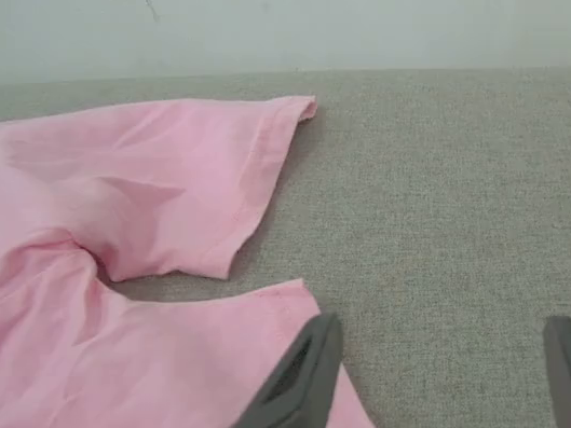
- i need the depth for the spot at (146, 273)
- The z-distance from the camera to the spot at (146, 273) is 27.2 centimetres.
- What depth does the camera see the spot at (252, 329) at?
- From the viewpoint of this photo, the spot at (252, 329) is 23.2 centimetres away.
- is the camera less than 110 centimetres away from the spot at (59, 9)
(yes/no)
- Yes
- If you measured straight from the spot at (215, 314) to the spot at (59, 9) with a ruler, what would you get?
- The distance from the spot at (215, 314) to the spot at (59, 9) is 43.2 centimetres.
